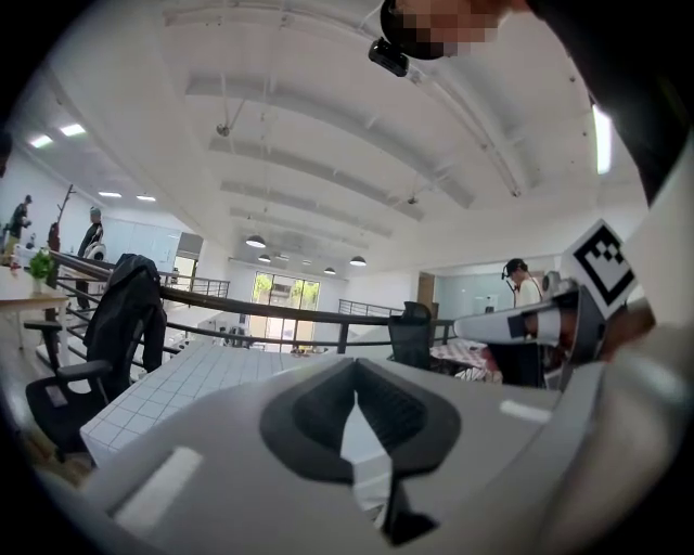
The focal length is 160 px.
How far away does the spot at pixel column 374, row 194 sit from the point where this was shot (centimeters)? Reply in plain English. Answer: From the viewpoint of this photo, the spot at pixel column 374, row 194 is 348.8 cm away.
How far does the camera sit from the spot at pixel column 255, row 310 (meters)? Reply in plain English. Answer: From where the picture was taken, the spot at pixel column 255, row 310 is about 0.898 m away.
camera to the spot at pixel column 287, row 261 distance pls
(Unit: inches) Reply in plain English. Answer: The spot at pixel column 287, row 261 is at a depth of 221.0 in.
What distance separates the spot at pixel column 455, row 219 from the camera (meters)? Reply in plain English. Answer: In this image, the depth of the spot at pixel column 455, row 219 is roughly 3.432 m.
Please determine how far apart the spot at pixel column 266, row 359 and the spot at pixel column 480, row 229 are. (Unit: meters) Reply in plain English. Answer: Measured in 3D, the distance from the spot at pixel column 266, row 359 to the spot at pixel column 480, row 229 is 4.067 m.
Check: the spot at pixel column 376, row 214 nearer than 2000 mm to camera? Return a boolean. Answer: false
